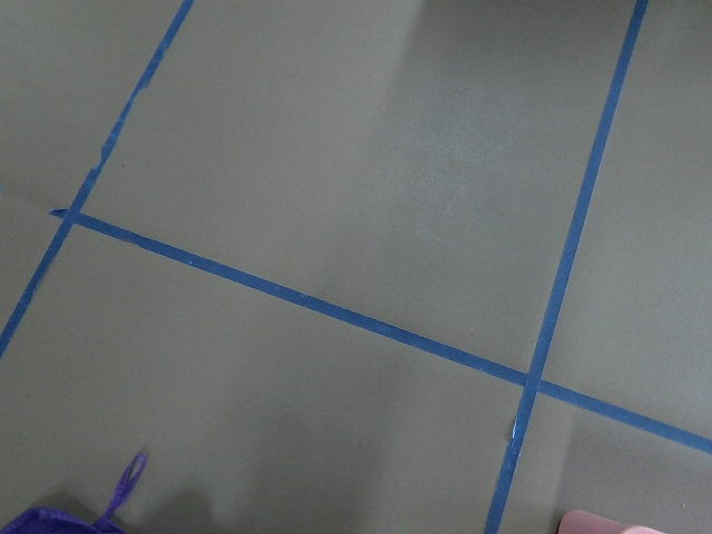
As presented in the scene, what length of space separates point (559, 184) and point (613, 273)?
85 mm

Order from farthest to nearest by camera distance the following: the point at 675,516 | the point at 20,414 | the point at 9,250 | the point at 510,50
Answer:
the point at 510,50
the point at 9,250
the point at 20,414
the point at 675,516

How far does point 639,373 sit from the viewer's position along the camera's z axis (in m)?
0.394

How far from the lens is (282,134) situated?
0.449 meters

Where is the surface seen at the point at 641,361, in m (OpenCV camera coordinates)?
(0.219, 0.074, 0.396)

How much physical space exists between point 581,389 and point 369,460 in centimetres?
16.9

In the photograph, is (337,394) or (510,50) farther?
(510,50)

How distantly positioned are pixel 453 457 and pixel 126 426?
0.247m

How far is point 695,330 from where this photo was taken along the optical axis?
40.1 centimetres

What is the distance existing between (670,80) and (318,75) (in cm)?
31.4

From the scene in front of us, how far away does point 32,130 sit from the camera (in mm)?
453

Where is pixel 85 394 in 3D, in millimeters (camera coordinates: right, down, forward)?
(-210, 99, 395)

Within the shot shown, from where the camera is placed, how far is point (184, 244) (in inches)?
16.74

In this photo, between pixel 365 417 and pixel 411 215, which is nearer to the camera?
pixel 365 417

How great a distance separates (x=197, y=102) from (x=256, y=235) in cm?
13.7

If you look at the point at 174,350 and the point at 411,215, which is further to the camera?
the point at 411,215

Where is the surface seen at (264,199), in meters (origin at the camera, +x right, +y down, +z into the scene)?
(-0.079, -0.055, 0.434)

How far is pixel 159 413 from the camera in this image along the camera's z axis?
39.1 cm

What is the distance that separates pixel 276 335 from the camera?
405mm

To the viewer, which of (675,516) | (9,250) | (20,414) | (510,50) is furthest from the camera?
(510,50)

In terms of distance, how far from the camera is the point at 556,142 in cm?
44.3

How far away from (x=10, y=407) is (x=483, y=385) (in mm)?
363

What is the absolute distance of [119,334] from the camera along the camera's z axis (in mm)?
407
